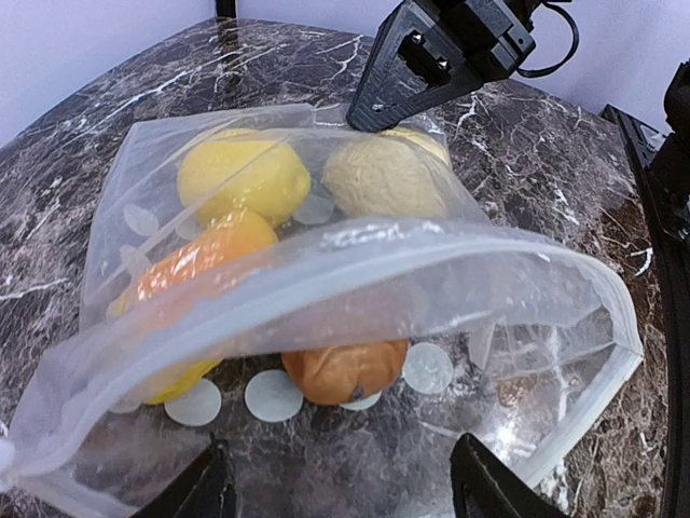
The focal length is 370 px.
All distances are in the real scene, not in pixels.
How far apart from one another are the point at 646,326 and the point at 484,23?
0.242 metres

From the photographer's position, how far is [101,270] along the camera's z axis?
0.688 ft

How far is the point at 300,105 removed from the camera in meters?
0.345

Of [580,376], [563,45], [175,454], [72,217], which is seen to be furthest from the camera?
[563,45]

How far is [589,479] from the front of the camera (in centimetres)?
14.9

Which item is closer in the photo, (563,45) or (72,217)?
(72,217)

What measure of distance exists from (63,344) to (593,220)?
0.414m

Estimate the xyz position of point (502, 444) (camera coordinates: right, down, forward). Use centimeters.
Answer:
(8.9, 9.7, 16.6)

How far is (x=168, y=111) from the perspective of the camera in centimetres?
33.8

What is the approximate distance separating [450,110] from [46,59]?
526 millimetres

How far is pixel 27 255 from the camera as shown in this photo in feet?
0.724

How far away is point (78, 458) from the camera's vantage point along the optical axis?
145 mm

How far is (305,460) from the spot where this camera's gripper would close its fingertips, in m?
0.082

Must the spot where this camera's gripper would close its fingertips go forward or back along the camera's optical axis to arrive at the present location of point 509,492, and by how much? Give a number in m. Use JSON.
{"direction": "back", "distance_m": 0.032}

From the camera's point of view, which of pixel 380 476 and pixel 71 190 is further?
pixel 71 190

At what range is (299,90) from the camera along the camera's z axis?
14.54 inches

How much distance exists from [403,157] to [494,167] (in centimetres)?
15.4

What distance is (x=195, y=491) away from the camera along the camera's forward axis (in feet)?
0.213

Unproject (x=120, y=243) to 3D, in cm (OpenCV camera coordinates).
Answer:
(-14.5, -1.1, 22.0)

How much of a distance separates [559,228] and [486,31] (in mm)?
176

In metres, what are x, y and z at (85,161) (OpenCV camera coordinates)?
(-0.238, -0.094, 0.288)

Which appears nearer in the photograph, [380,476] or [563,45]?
[380,476]

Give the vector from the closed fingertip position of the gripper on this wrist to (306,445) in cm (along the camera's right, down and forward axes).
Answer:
(-1.7, 3.6, 7.3)

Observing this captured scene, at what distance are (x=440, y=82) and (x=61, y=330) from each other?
279mm

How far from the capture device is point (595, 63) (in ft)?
1.388

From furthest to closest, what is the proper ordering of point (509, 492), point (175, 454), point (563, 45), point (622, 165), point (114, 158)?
point (563, 45) > point (622, 165) > point (114, 158) > point (175, 454) > point (509, 492)

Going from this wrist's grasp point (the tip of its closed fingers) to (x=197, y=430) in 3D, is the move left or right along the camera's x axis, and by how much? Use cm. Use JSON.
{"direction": "left", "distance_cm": 7.2}
